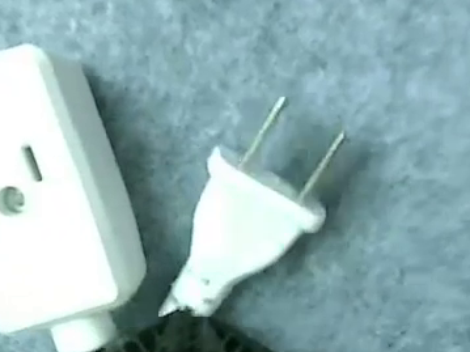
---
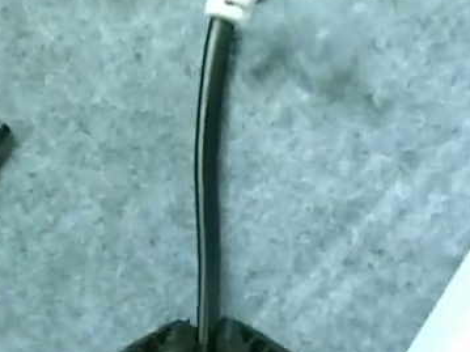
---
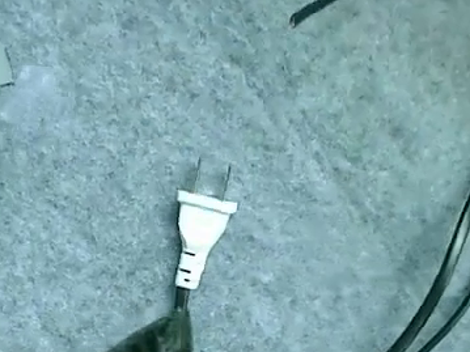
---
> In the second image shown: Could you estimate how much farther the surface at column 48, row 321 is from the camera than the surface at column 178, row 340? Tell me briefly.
Roughly 3.4cm farther from the camera.
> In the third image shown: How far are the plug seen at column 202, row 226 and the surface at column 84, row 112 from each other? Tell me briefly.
I'd say 7.2cm.
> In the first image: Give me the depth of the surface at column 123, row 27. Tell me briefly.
13.9cm or so.
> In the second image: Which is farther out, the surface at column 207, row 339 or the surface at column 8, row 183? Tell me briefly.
It's the surface at column 8, row 183.
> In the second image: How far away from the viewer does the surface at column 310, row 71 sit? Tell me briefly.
About 15.9cm.
